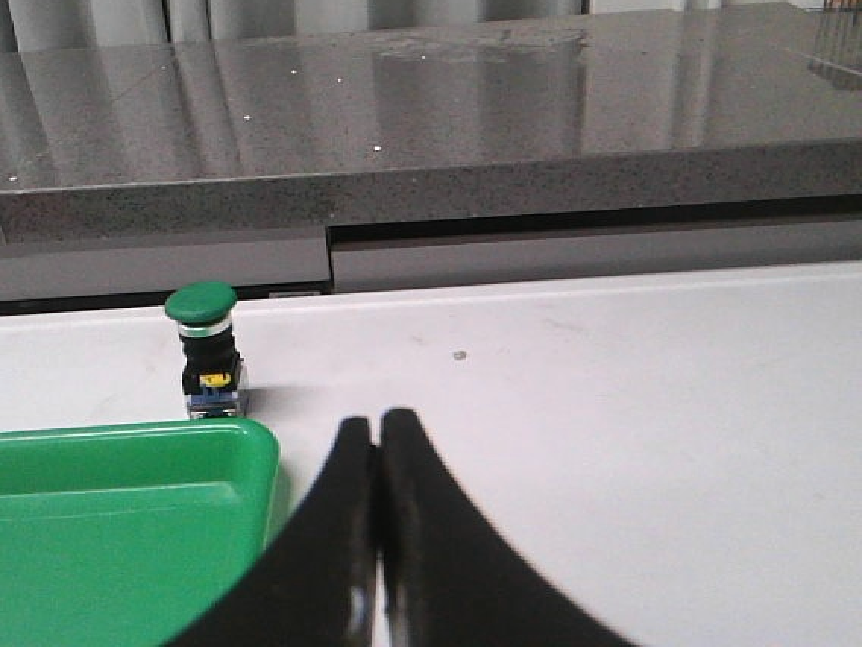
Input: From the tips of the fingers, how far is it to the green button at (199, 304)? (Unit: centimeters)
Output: 29.8 cm
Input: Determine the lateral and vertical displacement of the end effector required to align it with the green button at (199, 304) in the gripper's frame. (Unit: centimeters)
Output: 9.7 cm left, then 8.9 cm down
